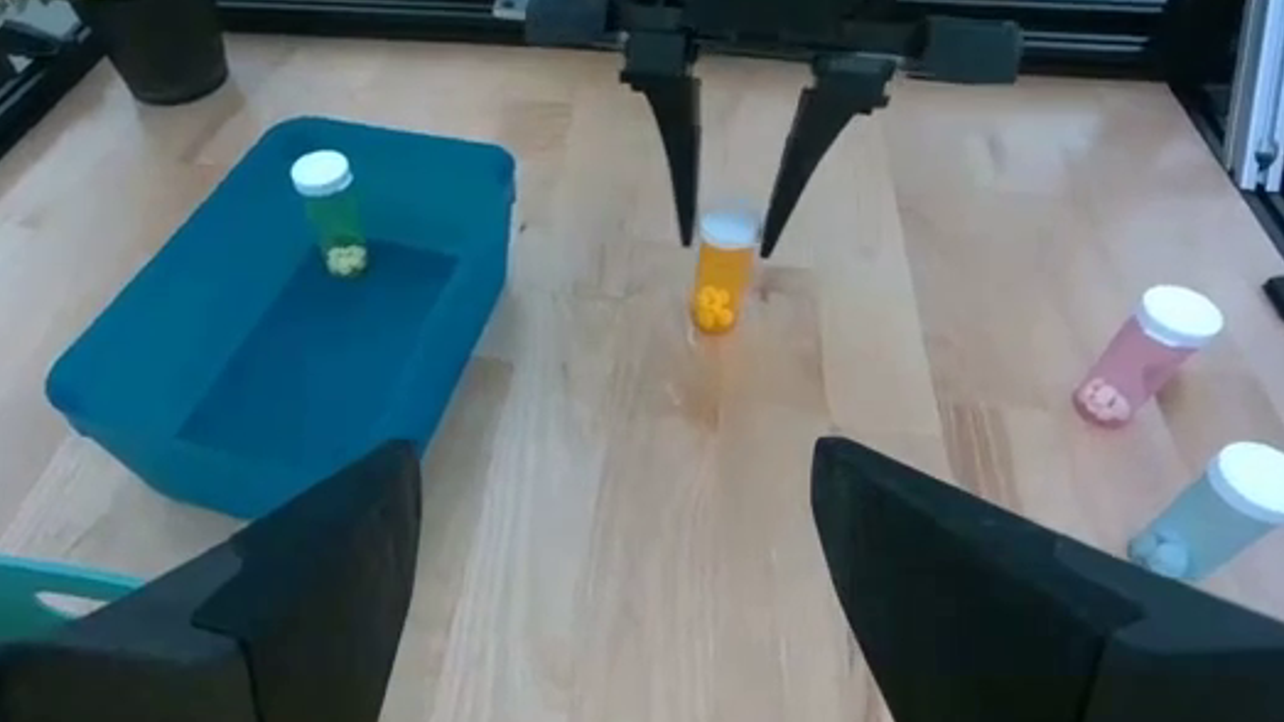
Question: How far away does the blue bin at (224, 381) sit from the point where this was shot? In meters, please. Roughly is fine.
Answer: Looks like 0.36 meters.

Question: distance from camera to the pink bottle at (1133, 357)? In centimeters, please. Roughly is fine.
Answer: Looks like 31 centimeters.

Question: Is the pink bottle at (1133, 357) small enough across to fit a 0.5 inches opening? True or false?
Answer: false

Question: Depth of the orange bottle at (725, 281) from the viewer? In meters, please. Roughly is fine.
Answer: Roughly 0.35 meters.

